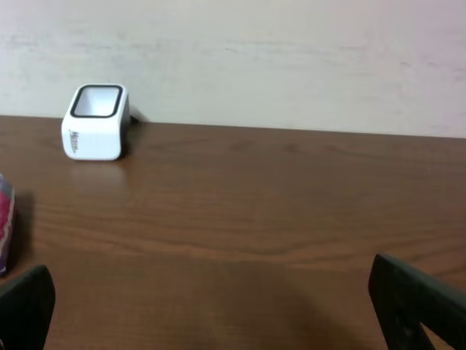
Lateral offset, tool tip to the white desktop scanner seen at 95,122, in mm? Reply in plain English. Measured sideways from the fingers, the position of the white desktop scanner seen at 95,122 is 162 mm to the left.
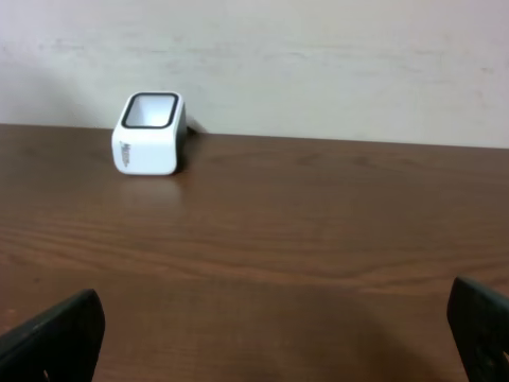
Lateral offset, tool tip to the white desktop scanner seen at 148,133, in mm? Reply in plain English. Measured sideways from the fingers, the position of the white desktop scanner seen at 148,133 is 162 mm to the left.
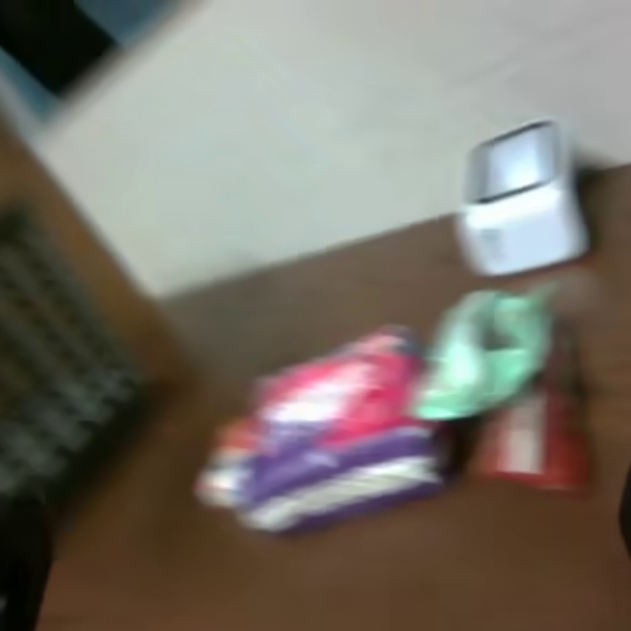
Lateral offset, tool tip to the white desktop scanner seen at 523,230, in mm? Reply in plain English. Measured sideways from the fingers, the position of the white desktop scanner seen at 523,230 is 163 mm to the right.
